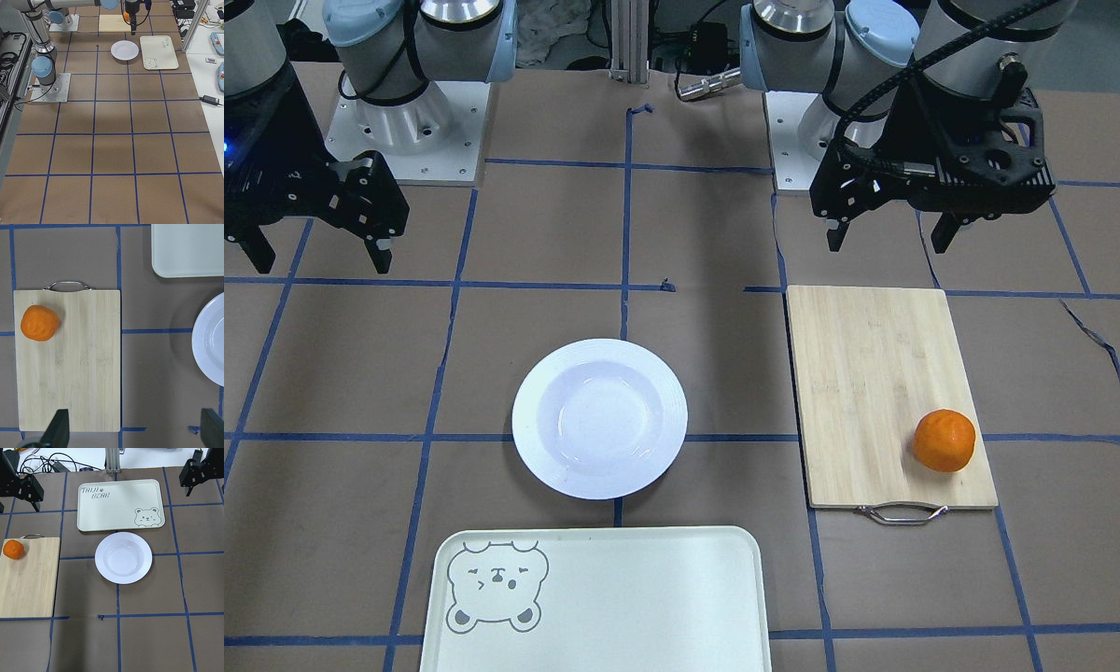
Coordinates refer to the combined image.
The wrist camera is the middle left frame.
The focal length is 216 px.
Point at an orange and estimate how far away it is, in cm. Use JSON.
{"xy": [40, 323], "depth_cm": 42.4}
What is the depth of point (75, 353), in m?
0.503
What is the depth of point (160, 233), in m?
0.479
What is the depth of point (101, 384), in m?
0.510
